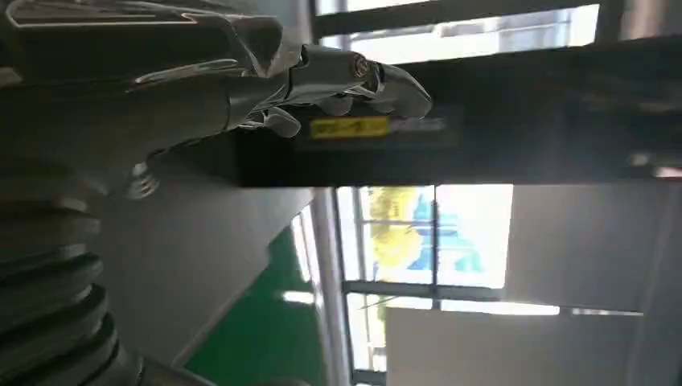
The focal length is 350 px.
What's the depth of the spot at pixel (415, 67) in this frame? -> 40.5 cm, roughly.
